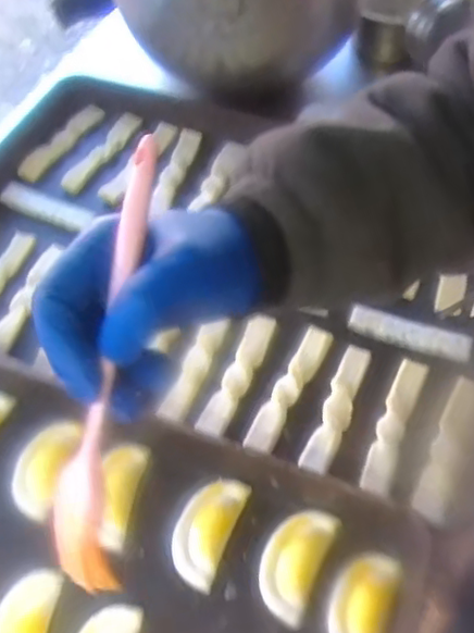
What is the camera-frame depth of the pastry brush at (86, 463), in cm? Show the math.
Edges: (139, 141), (100, 591)
Real span across the line of sight ≈ 20.7 cm
Span in the image = √((139 − 100)² + (591 − 141)²) = 452 px
Focal length ≈ 700 px
Distance from the camera = focal length × real span ÷ span in the image = 700 × 20.7 ÷ 452 = 32.1 cm
